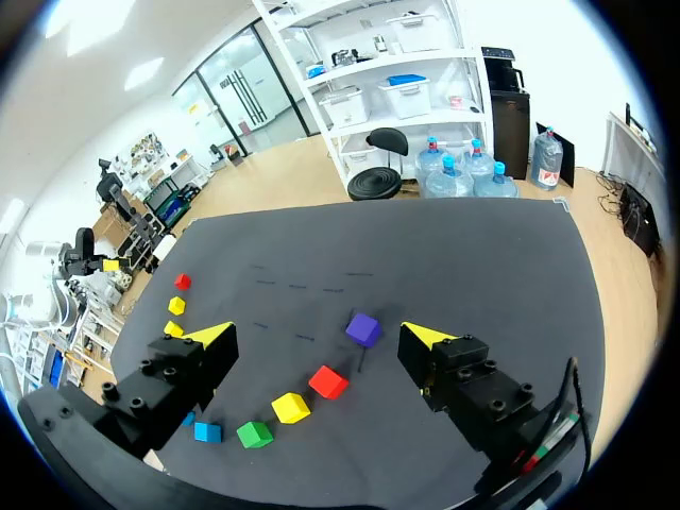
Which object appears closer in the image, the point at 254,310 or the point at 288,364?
the point at 288,364

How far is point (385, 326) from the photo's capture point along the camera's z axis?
10.69 inches

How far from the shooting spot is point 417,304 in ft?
0.901

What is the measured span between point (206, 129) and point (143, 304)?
15.113 ft

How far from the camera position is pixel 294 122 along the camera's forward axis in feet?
11.095

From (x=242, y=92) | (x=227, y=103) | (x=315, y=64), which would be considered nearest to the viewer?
(x=315, y=64)

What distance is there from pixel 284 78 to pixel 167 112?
9.095 feet

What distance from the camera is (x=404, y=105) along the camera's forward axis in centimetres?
108.3

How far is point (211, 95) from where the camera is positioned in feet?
10.193

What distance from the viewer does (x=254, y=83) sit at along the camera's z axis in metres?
2.873

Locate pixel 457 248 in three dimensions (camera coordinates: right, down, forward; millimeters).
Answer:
(207, 2, 303)

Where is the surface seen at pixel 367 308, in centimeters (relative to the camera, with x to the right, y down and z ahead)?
(6.0, 8.6, 30.1)

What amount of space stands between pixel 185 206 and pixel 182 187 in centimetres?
72.4

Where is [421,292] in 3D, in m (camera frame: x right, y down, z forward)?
(0.134, 0.063, 0.284)

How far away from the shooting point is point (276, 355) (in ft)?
0.982

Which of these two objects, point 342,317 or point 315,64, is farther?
point 315,64

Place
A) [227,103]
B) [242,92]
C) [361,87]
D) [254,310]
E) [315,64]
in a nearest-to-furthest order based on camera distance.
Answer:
[254,310]
[315,64]
[361,87]
[242,92]
[227,103]

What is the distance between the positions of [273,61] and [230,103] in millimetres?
1263

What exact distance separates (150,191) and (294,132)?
3051mm

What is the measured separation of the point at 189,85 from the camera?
295.9cm

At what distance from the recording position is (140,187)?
315.4cm

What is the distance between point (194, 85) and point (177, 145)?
1.366 m

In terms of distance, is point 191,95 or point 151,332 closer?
point 151,332
